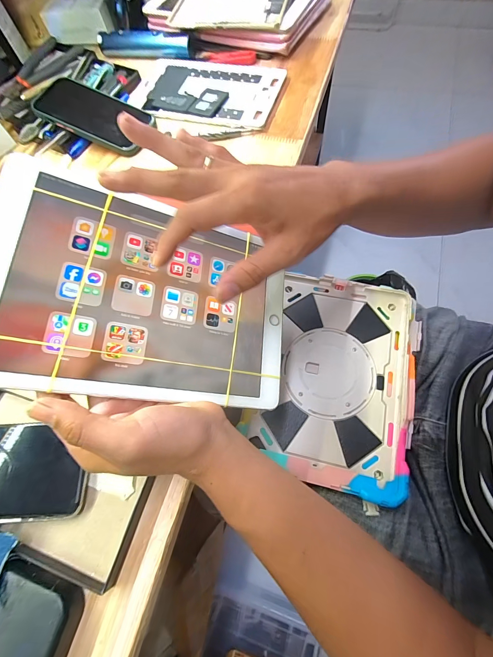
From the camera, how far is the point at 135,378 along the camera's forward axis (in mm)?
227

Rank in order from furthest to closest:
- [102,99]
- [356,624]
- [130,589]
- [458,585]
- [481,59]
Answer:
1. [481,59]
2. [102,99]
3. [458,585]
4. [130,589]
5. [356,624]

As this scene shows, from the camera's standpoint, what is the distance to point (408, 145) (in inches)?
60.08

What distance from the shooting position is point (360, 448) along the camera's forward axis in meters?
0.341

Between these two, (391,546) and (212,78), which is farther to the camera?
(212,78)

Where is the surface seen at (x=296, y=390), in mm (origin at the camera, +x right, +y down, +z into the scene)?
(61, 77, 369)

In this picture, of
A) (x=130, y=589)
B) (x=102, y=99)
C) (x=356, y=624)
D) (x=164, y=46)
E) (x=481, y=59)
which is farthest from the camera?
(x=481, y=59)

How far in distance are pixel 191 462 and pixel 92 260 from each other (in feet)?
0.542

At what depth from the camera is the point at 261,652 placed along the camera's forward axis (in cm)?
61.5

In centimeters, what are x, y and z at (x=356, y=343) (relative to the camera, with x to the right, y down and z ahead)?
(14.0, 1.9, 38.6)

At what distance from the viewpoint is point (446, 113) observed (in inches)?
56.23

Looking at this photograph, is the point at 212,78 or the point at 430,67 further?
the point at 430,67

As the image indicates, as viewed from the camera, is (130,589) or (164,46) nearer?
(130,589)

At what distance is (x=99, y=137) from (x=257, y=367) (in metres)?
0.356

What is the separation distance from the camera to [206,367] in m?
0.252

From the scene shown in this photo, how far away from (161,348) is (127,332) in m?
0.028

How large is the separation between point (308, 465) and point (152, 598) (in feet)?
0.609

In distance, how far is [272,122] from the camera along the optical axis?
0.399 m

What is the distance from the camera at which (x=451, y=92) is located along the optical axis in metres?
1.402

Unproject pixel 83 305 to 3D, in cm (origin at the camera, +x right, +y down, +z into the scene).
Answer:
(-12.0, -1.6, 22.1)

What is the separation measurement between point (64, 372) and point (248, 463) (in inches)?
5.63

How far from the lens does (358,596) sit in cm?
19.6

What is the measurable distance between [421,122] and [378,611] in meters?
1.898
